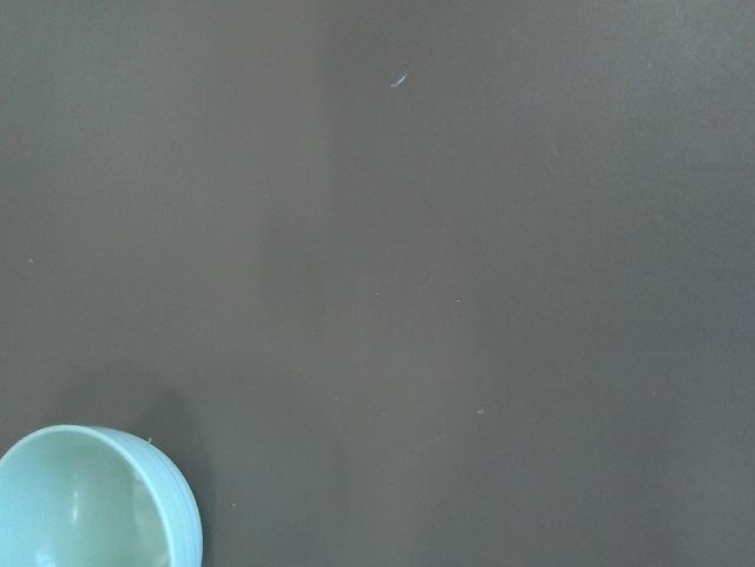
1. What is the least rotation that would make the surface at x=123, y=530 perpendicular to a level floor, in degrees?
74
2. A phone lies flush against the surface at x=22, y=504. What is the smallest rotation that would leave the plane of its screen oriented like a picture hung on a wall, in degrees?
22
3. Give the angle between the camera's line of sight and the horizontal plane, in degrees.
71
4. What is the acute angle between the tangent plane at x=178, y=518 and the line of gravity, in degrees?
13
